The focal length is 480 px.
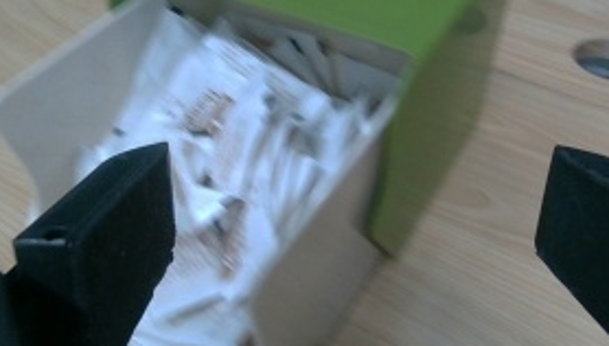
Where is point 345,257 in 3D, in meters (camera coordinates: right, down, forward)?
(0.016, 0.033, 0.186)

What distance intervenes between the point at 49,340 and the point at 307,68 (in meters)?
0.19

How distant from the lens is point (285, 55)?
0.758 feet

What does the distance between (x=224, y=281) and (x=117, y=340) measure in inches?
4.36

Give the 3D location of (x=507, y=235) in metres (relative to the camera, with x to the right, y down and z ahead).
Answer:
(0.108, 0.033, 0.253)

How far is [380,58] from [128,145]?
12.3 cm

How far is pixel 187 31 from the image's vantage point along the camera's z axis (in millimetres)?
228

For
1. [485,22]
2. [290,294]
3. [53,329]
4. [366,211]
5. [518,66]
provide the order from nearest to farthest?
[53,329], [290,294], [366,211], [485,22], [518,66]

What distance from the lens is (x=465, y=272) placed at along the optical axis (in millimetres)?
241

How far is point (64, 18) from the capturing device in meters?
0.43

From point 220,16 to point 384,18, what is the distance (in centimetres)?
9.6

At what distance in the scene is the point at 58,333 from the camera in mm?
66

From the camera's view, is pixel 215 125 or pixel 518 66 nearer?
pixel 215 125

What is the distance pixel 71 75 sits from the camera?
20.1 cm

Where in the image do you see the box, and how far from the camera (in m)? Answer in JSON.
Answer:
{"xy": [283, 141], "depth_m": 0.186}

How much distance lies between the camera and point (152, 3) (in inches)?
8.50

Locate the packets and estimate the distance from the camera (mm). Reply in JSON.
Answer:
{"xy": [239, 163], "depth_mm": 187}

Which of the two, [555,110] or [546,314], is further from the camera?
[555,110]

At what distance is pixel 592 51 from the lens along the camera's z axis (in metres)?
0.36
